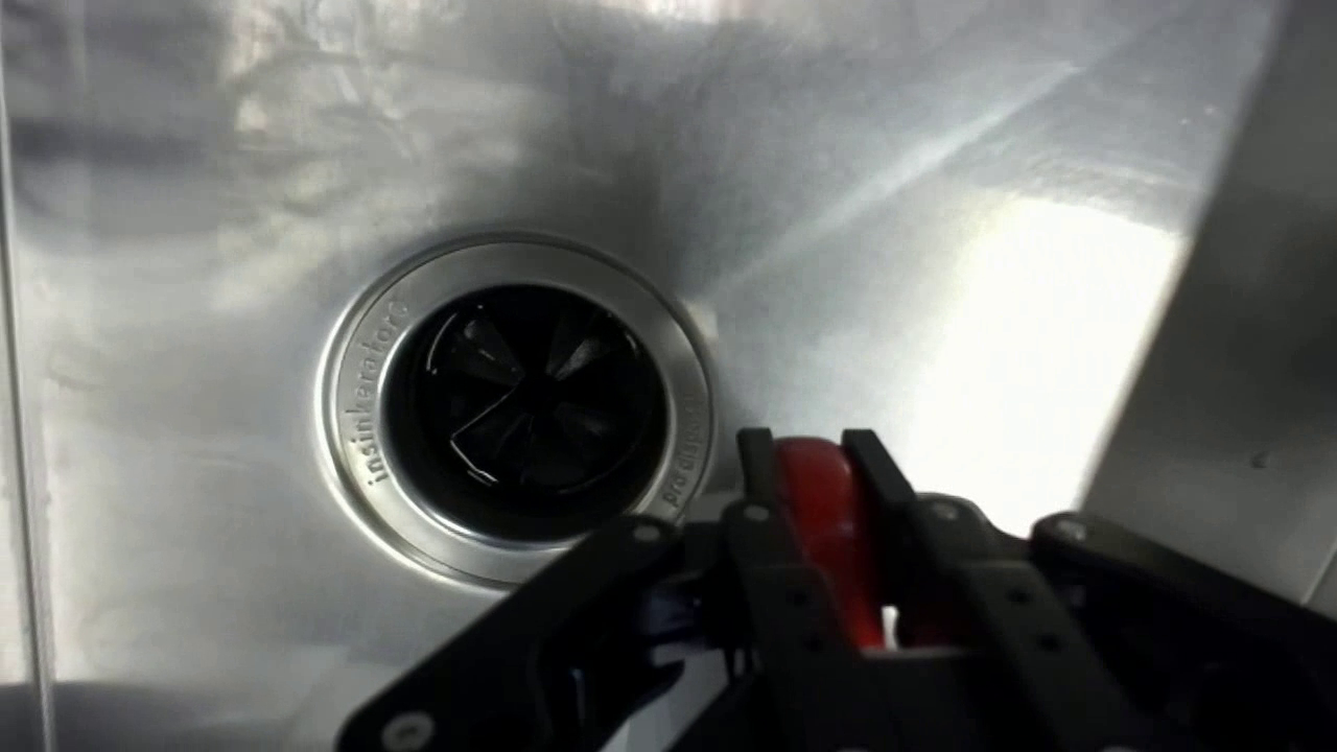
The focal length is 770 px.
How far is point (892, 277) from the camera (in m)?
0.22
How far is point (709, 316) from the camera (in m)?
0.23
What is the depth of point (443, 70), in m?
0.20
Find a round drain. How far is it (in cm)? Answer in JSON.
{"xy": [522, 421], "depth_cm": 24.2}
